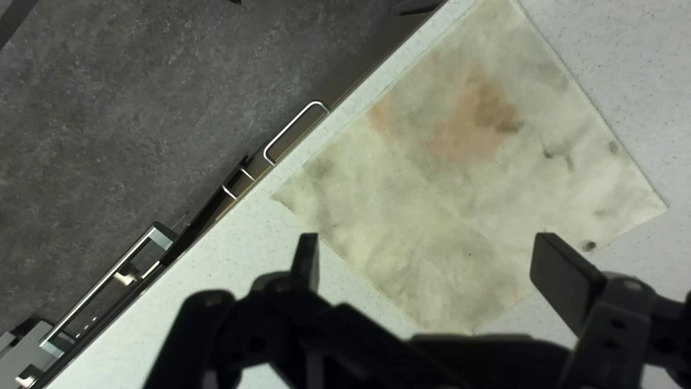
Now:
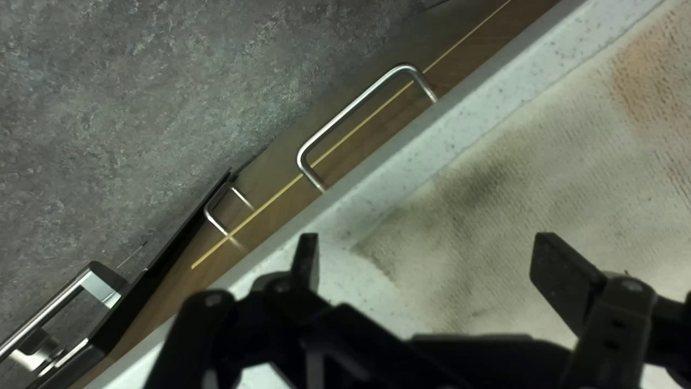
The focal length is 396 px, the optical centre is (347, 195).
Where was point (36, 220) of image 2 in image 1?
[105, 198]
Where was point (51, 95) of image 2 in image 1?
[109, 100]
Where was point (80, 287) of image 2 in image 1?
[148, 238]
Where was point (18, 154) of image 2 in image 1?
[88, 148]
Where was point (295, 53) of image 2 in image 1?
[295, 54]
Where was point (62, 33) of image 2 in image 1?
[114, 51]
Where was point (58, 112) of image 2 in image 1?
[115, 113]
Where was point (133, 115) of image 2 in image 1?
[172, 113]
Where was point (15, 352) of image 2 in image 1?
[115, 275]
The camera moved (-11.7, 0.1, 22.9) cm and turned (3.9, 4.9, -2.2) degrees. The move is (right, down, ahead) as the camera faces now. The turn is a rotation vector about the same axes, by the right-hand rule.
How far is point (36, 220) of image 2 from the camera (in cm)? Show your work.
In image 1: (105, 198)
Lens distortion: small
Without the rotation = (105, 198) rotated by (-3.9, -4.9, 2.2) degrees = (55, 215)
Shift in x = 55 − 36 = 19 px
Pixels from centre = 55 − 347 = -292 px
Depth = (focal length × move right − pixels from centre × move ahead) / shift = (396 × (-11.7) − (-292) × 22.9) / 19 = (-4633.2 − (-6686.8)) / 19 = 2053.6 / 19 = 108.1 cm
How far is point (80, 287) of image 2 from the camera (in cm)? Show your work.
In image 1: (148, 238)
Lens distortion: small
Without the rotation = (148, 238) rotated by (-3.9, -4.9, 2.2) degrees = (99, 260)
Shift in y = 260 − 287 = -27 px
Pixels from centre = 260 − 195 = 65 px
Depth = (focal length × move down − pixels from centre × move ahead) / shift = (396 × 0.1 − 65 × 22.9) / (-27) = (39.6 − 1488.5) / (-27) = -1448.9 / (-27) = 53.7 cm
